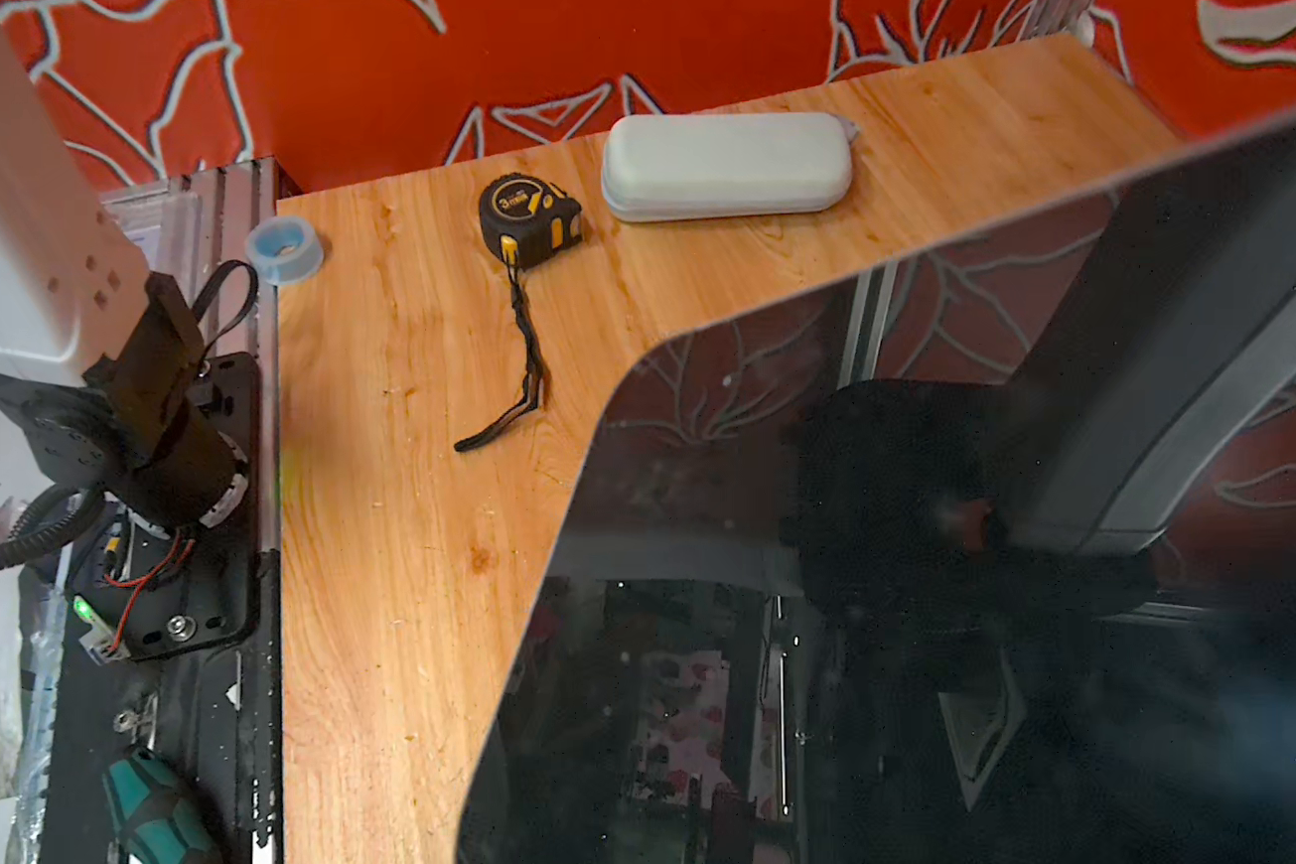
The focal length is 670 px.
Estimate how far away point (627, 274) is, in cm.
49.2
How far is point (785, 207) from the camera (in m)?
0.495
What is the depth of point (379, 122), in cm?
58.0
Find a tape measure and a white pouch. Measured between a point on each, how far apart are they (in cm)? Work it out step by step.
Tape measure: at (528, 216), depth: about 47.6 cm
White pouch: at (729, 166), depth: about 48.0 cm
Difference in the image plane: about 14.8 cm
Depth difference = 48.0 - 47.6 = 0.4 cm
Total distance = sqrt(difference in the image plane^2 + depth difference^2) = sqrt(14.8^2 + 0.4^2) = 14.8 cm
